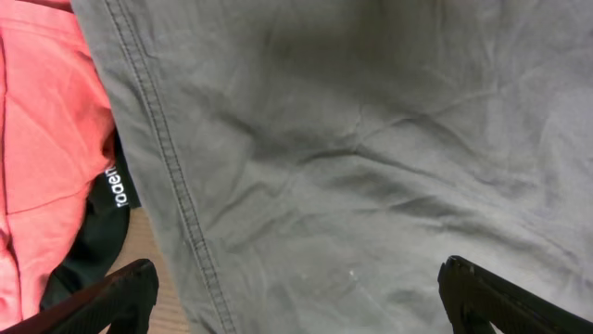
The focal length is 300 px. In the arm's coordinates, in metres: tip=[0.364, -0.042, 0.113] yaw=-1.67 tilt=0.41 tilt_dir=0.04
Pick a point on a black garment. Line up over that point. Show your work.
Black garment: pixel (83, 268)
Spot straight below the gripper: (307, 206)
Error right in the picture ≈ -0.163 m
Error up in the picture ≈ -0.047 m
Picture right, in the arm's axes = (cos(yaw), sin(yaw)) = (cos(-1.67), sin(-1.67)) = (-0.099, -0.995)
Picture up, in the arm's axes = (-sin(yaw), cos(yaw)) = (0.995, -0.099)
Move = error right * picture right + error up * picture up = -0.163 * (-0.099, -0.995) + (-0.047) * (0.995, -0.099) = (-0.031, 0.167) m
New position = tip + move = (0.364, -0.042) + (-0.031, 0.167) = (0.333, 0.125) m
Distance to move = sqrt((-0.031)^2 + 0.167^2) = 0.170 m
Lined up before moving (within 0.02 m)? 0.170 >= 0.02, so no
